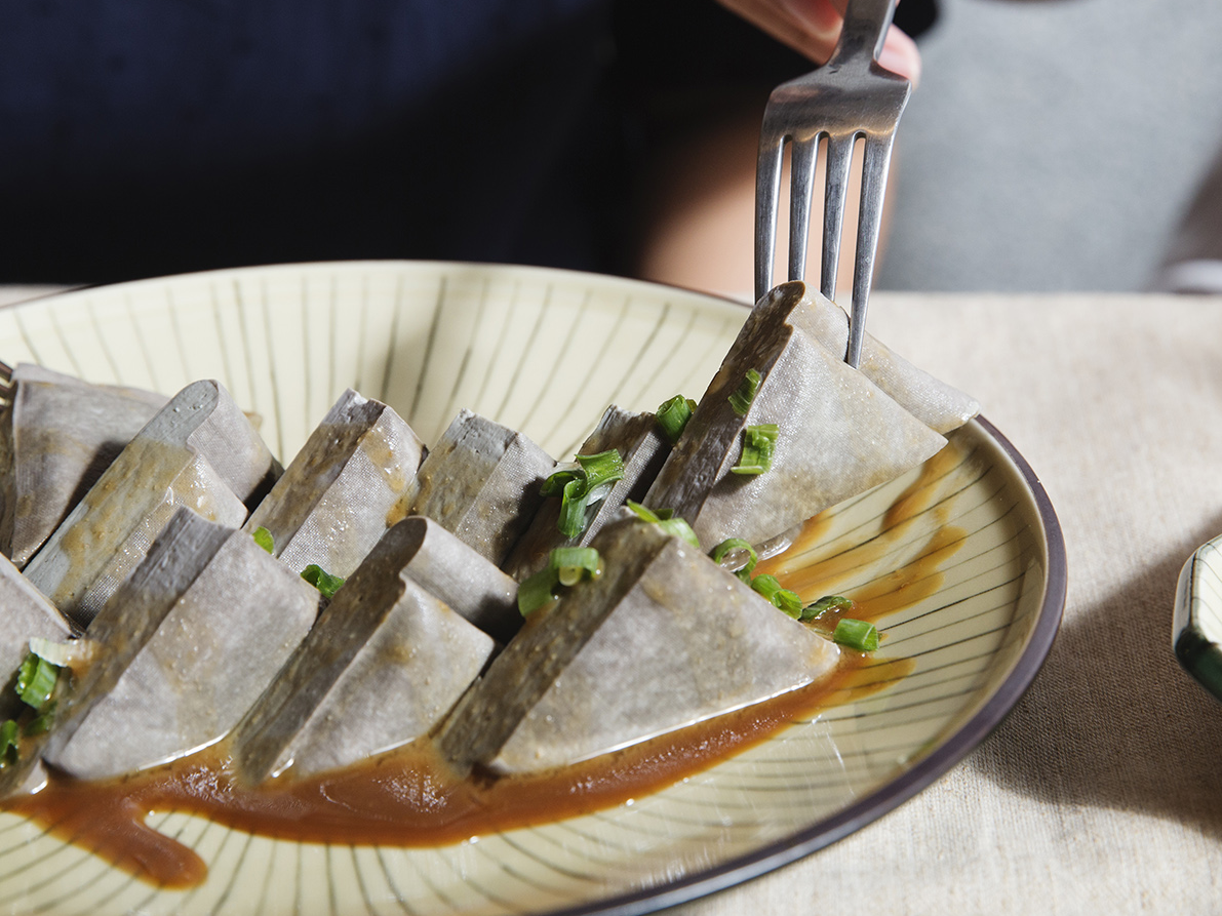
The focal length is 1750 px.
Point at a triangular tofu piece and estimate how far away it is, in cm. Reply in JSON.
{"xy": [631, 660], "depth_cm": 23.9}
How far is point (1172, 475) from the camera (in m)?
0.341
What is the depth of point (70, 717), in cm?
23.7
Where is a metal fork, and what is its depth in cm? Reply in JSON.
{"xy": [841, 123], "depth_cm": 29.7}
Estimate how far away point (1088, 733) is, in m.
0.266
